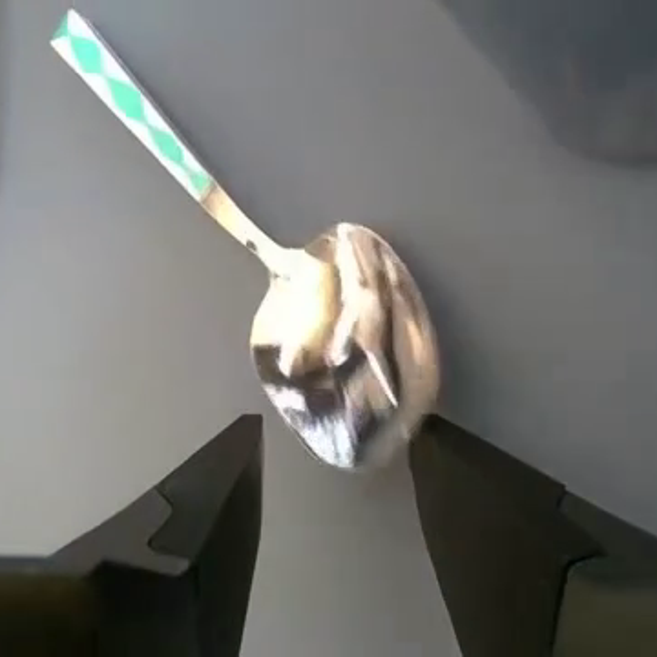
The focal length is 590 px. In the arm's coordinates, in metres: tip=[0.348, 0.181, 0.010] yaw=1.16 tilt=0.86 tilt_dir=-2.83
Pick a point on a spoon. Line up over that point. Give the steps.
Spoon: at (342, 329)
Spot straight below the gripper: (335, 437)
Offset right in the image ≈ 0.005 m
Offset up in the image ≈ 0.019 m
Image right, in the arm's axes = (cos(yaw), sin(yaw)) = (cos(1.16), sin(1.16)) = (0.399, 0.917)
Image up, in the arm's axes = (-sin(yaw), cos(yaw)) = (-0.917, 0.399)
Move = offset right × image right + offset up × image up = 0.005 × (0.399, 0.917) + 0.019 × (-0.917, 0.399) = (-0.015, 0.012) m
Target = tip + move = (0.348, 0.181) + (-0.015, 0.012) = (0.333, 0.193) m
Distance to move = √((-0.015)² + 0.012²) = 0.019 m
Lined up to begin with (within 0.02 m)? 0.019 < 0.02, so yes
